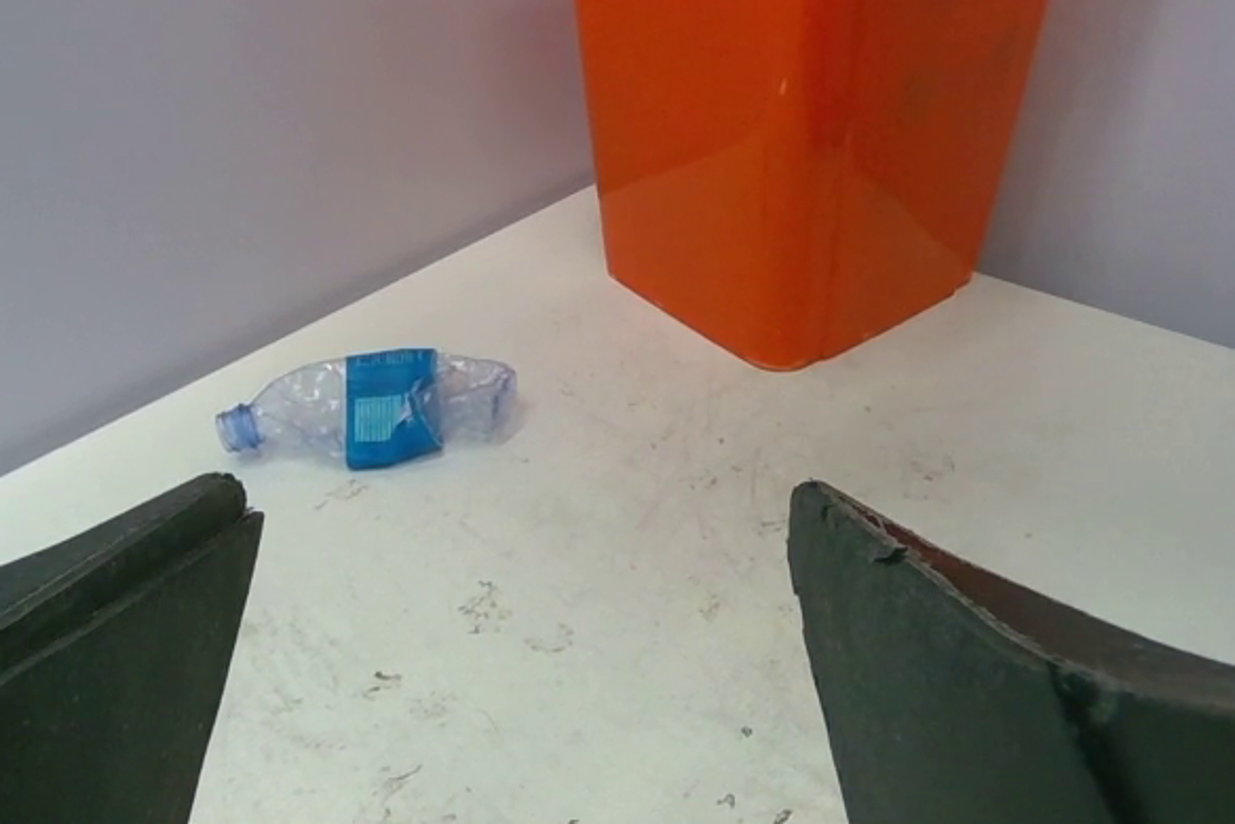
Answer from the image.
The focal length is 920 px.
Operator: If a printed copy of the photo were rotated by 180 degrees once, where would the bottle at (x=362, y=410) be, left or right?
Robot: right
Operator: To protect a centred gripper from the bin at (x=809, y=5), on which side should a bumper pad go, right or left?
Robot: right
